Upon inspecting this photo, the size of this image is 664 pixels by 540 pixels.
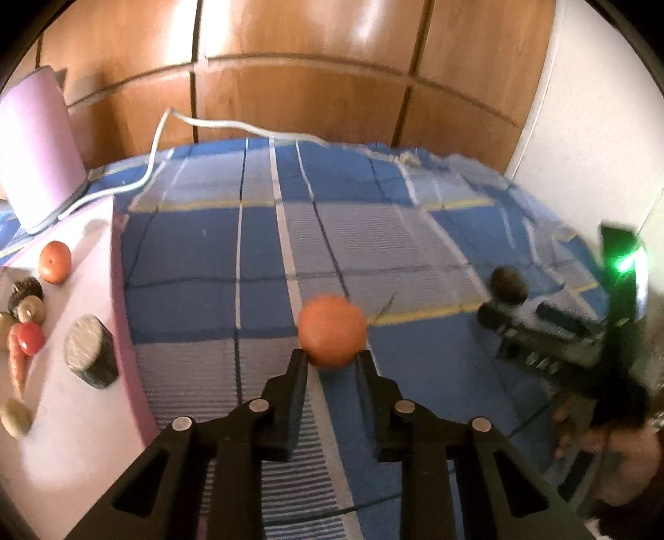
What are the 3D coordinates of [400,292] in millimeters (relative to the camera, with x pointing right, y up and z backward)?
(54, -2, -191)

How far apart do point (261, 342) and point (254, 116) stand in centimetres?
39.7

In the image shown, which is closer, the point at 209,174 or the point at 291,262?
the point at 291,262

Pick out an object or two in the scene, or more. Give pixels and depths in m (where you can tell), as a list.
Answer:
- blue checked bedcover (207, 258): 0.184 m
- pink tray (83, 415)
- orange fruit (333, 337): 0.118 m

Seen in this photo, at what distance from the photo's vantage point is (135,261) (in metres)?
0.168

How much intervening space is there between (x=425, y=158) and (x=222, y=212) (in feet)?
1.356

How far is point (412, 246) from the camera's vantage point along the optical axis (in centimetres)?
23.5

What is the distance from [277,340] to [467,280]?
0.583 feet

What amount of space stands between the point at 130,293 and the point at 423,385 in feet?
0.702

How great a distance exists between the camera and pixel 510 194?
42.5 centimetres

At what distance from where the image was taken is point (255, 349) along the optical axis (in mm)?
142

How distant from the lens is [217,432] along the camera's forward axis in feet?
0.210

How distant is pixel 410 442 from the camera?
62 millimetres

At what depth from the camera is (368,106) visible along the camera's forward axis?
380 millimetres

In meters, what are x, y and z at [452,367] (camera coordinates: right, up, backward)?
(0.082, -0.052, -0.151)

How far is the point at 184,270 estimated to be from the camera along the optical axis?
0.172 metres

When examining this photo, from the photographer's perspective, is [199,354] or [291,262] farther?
[291,262]

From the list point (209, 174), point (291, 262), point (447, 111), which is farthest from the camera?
point (447, 111)
